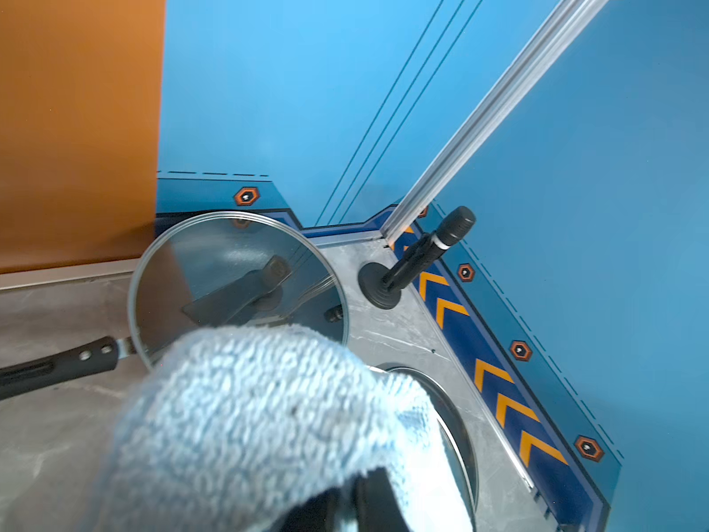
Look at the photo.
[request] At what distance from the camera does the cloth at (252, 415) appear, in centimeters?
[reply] ~6.4 cm
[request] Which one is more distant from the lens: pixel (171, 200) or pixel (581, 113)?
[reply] pixel (581, 113)
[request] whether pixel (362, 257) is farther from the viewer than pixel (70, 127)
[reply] yes
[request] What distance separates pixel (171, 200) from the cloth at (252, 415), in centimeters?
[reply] ~46.2 cm
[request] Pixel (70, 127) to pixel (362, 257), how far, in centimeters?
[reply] ~55.7 cm
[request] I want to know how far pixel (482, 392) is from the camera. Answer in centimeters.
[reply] ~75.6 cm
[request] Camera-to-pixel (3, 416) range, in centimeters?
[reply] ~30.8 cm
